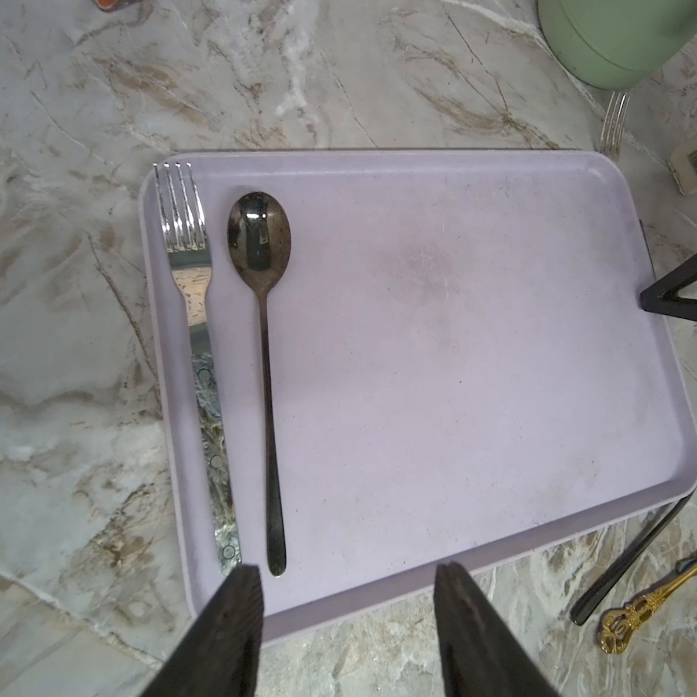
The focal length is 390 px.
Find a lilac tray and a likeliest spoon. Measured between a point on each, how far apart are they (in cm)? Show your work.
Lilac tray: at (485, 424), depth ≈ 26.7 cm
Likeliest spoon: at (257, 221), depth ≈ 23.3 cm
Offset in the image plane ≈ 19.0 cm
Depth offset = 26.7 - 23.3 = 3.4 cm
Distance = √(offset in the image plane² + depth offset²) = √(19.0² + 3.4²) = 19.3 cm
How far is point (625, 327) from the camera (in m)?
0.31
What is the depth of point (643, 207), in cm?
34.7
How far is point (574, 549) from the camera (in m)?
0.28
